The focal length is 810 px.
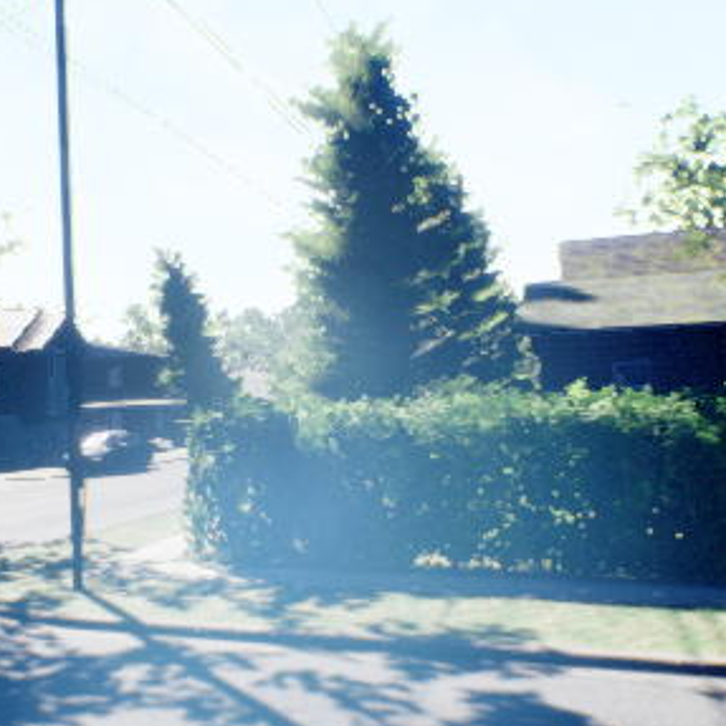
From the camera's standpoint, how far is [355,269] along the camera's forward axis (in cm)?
1797

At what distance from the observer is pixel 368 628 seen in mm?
8447

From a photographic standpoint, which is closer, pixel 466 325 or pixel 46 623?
pixel 46 623

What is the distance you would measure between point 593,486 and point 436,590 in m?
2.56

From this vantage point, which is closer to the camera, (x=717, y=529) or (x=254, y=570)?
(x=717, y=529)

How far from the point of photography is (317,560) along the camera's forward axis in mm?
11912

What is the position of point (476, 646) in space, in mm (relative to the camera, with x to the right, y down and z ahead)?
(1073, 2788, 7881)

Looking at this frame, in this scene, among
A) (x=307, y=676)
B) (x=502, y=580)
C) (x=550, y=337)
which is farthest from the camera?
(x=550, y=337)

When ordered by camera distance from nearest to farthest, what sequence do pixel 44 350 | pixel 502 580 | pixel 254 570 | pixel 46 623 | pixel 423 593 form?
pixel 46 623 < pixel 423 593 < pixel 502 580 < pixel 254 570 < pixel 44 350

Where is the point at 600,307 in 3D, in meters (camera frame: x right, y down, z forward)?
(7.17, -1.57, 26.27)

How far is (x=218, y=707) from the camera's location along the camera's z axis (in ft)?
21.1

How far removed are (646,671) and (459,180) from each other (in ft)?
88.1

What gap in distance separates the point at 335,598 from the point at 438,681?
2.85m

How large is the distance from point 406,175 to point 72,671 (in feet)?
46.7

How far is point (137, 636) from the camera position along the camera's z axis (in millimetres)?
8526

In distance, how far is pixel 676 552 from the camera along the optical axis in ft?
35.6

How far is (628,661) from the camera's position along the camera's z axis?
7573 millimetres

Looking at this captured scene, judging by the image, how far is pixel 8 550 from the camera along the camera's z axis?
14031 millimetres

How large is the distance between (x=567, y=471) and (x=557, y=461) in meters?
0.18

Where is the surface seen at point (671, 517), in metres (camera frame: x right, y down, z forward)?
(3.86, 2.02, 10.73)

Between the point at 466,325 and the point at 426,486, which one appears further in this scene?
the point at 466,325

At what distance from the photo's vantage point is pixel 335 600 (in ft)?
31.7

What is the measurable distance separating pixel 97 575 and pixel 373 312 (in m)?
9.04
